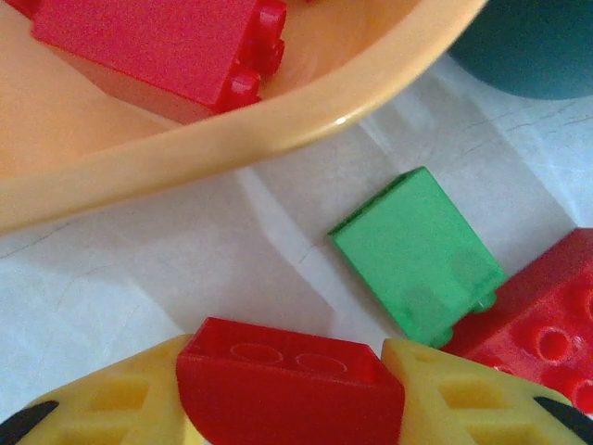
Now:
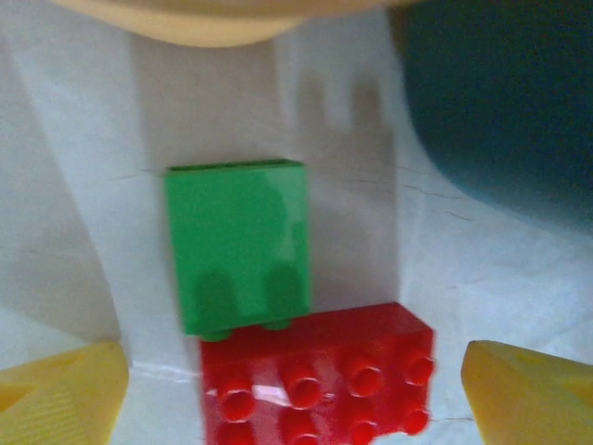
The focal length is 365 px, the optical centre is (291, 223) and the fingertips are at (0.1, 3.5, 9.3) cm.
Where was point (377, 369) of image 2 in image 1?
out of view
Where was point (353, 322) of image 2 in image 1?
[549, 266]
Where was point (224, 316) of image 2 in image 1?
[439, 320]
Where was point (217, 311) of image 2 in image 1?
[431, 318]
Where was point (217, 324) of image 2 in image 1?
[437, 330]
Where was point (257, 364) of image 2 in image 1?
[492, 345]
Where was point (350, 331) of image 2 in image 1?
[554, 274]
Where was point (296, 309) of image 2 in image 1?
[493, 282]
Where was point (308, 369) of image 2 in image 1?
[542, 324]
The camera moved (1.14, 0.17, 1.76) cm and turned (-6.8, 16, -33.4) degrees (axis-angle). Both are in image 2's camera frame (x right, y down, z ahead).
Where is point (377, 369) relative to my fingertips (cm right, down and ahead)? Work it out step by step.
In image 1: out of view, so can't triangulate
Depth ~ 9.1 cm
Right of the camera = (x - centre x) * depth / focal length = (377 - 291) * 9.1 / 365 = 2.1 cm
Down from the camera = (y - centre y) * depth / focal length = (369 - 223) * 9.1 / 365 = 3.6 cm
From the fingertips = (right, down, depth) - fingertips = (2.1, 3.6, 9.1) - (0.1, 3.5, 9.3) = (2.0, 0.1, -0.2) cm
Between the fingers? maybe
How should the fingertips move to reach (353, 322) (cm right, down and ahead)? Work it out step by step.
In image 1: (549, 266)
Lens distortion: small, but the shift is too small to rely on once the turn is undone
Depth ~ 10.4 cm
Right of the camera = (x - centre x) * depth / focal length = (353 - 291) * 10.4 / 365 = 1.8 cm
Down from the camera = (y - centre y) * depth / focal length = (322 - 223) * 10.4 / 365 = 2.8 cm
From the fingertips = (right, down, depth) - fingertips = (1.8, 2.8, 10.4) - (0.1, 3.5, 9.3) = (1.7, -0.7, 1.1) cm
Between the fingers? maybe
